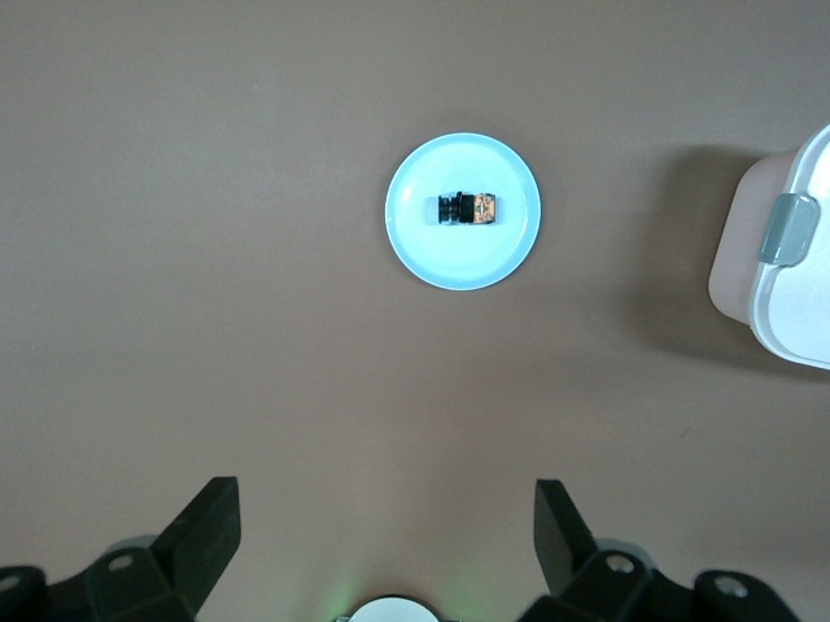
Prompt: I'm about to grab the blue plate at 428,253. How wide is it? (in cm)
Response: 18.7 cm

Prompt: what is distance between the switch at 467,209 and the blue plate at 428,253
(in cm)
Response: 7.4 cm

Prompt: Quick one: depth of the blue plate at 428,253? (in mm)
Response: 625 mm

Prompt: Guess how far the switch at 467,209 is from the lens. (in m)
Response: 0.592 m

